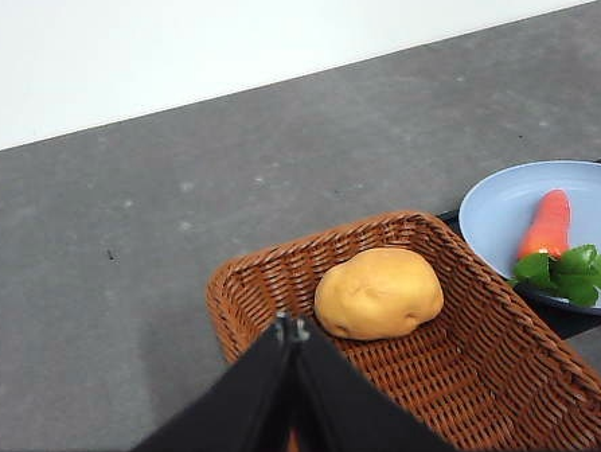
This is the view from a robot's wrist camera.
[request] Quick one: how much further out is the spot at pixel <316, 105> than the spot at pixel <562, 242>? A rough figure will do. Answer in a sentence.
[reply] The spot at pixel <316, 105> is farther from the camera than the spot at pixel <562, 242> by 299 mm.
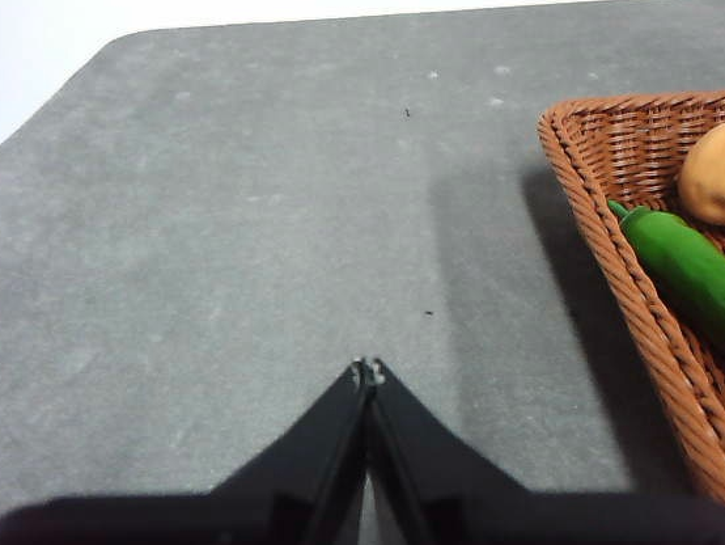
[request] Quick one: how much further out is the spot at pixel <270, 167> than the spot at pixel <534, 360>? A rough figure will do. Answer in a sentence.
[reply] The spot at pixel <270, 167> is farther from the camera than the spot at pixel <534, 360> by 160 mm.
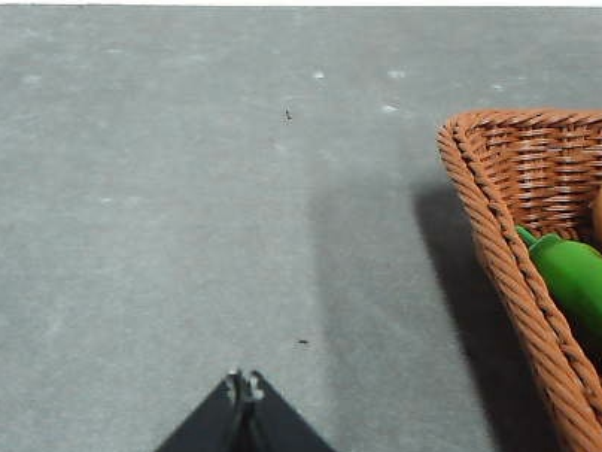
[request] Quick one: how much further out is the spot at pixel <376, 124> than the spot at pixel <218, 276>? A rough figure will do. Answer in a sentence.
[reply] The spot at pixel <376, 124> is farther from the camera than the spot at pixel <218, 276> by 158 mm.
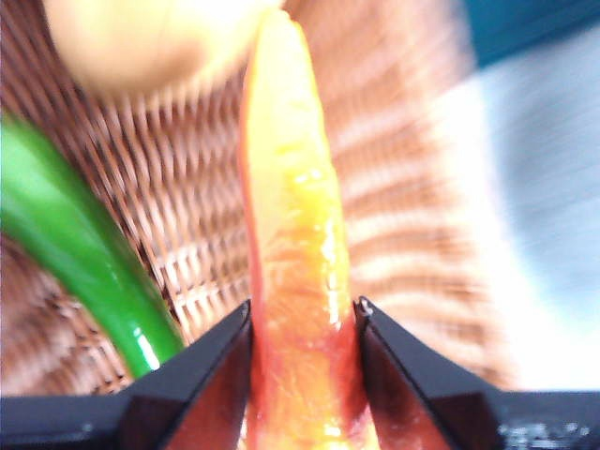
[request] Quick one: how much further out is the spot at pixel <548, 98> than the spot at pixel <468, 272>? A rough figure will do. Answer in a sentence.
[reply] The spot at pixel <548, 98> is farther from the camera than the spot at pixel <468, 272> by 65 mm.
